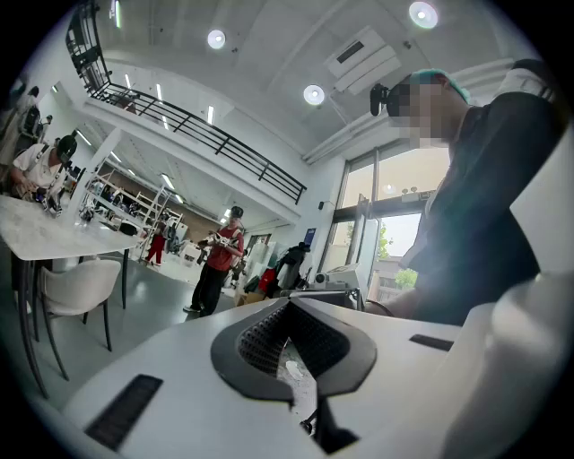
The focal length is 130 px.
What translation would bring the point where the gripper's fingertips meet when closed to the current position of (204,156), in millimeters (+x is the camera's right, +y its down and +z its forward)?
(-1820, -1658, 2339)

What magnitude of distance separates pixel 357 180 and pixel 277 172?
7.050 ft

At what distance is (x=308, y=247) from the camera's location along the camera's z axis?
2723 mm

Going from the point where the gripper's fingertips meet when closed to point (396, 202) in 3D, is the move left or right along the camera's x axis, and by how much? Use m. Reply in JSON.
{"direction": "right", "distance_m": 1.766}

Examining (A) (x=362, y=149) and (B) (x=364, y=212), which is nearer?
(B) (x=364, y=212)

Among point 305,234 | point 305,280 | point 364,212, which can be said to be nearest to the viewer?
point 364,212

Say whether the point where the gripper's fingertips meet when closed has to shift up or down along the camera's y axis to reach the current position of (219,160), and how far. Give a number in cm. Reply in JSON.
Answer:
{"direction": "up", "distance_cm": 162.2}

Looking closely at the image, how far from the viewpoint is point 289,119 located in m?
3.496

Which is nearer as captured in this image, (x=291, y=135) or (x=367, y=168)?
(x=367, y=168)

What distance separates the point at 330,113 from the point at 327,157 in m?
1.279

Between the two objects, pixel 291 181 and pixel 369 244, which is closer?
pixel 369 244

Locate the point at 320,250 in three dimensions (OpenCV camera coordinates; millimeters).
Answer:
(673, 417, 2704)

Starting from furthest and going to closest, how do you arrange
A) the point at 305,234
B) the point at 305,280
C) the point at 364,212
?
the point at 305,234, the point at 305,280, the point at 364,212

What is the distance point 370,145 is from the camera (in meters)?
2.723

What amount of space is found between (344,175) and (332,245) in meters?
1.929

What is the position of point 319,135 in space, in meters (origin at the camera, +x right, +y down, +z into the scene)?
(1.006, -2.976, 3.693)

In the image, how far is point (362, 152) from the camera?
3016mm

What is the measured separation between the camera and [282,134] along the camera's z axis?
150.29 inches

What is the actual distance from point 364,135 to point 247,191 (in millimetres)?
3098

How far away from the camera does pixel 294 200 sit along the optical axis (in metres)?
3.897

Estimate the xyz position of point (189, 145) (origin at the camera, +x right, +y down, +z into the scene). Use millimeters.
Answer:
(-2126, -1841, 2274)

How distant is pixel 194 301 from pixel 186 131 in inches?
148.02

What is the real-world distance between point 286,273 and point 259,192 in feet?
6.505

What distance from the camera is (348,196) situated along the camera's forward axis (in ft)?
9.810

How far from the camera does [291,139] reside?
13.063ft

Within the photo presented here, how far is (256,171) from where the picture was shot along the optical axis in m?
3.348

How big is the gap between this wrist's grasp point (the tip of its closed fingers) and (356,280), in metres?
0.144
